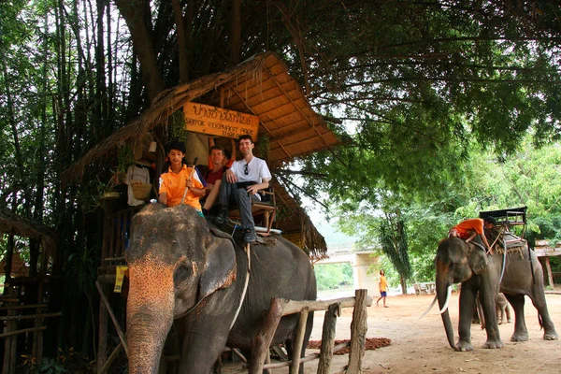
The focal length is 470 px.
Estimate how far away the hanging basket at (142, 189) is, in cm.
566.8
